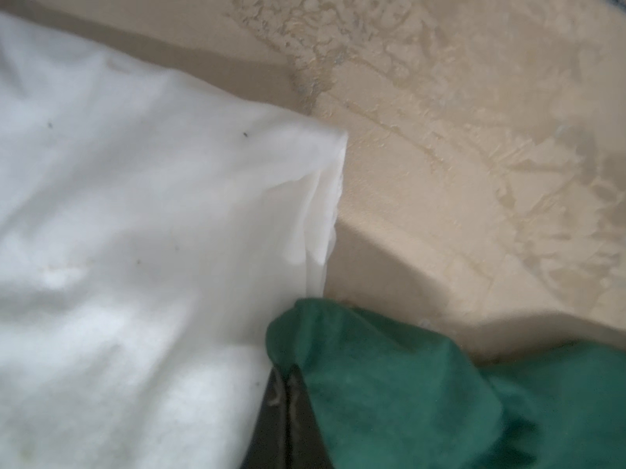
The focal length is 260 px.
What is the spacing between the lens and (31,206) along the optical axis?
10.0 centimetres

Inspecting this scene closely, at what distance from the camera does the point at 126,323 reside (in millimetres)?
104

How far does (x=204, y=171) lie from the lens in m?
0.10

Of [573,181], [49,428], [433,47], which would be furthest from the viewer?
[573,181]

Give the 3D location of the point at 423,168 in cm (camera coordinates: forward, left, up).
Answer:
(16.4, -6.5, 3.7)

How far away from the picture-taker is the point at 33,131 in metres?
0.10

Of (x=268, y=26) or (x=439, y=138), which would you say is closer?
(x=268, y=26)

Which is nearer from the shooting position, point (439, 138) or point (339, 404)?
point (339, 404)

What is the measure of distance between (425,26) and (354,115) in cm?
6.7

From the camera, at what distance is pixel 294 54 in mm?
144

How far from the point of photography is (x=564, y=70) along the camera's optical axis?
183mm

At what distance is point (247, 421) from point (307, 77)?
16.1 centimetres

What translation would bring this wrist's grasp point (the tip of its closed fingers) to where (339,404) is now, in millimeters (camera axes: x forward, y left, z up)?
(13, -21, -15)

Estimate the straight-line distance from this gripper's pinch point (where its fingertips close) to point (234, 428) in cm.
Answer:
3.5

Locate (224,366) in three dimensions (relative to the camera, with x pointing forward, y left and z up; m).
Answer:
(0.108, 0.038, -0.051)

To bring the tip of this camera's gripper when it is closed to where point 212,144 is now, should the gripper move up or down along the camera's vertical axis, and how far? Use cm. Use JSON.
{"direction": "up", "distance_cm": 8.1}

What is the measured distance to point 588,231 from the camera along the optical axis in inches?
7.54

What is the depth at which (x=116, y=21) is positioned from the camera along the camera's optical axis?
12.1 cm

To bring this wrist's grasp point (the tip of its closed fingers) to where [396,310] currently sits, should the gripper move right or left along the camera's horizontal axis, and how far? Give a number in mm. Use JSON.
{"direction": "right", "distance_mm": 60}

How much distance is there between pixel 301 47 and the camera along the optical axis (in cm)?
14.4

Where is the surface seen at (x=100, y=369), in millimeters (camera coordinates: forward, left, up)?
(101, 89, -53)

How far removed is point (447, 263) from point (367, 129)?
9.0 centimetres

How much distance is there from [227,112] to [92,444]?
0.13m

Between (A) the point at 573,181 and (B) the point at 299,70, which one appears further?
(A) the point at 573,181

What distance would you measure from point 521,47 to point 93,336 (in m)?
0.28

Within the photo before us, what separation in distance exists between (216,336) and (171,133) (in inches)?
3.18

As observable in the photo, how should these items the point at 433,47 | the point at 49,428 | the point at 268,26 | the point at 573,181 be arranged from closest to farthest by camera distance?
the point at 49,428
the point at 268,26
the point at 433,47
the point at 573,181
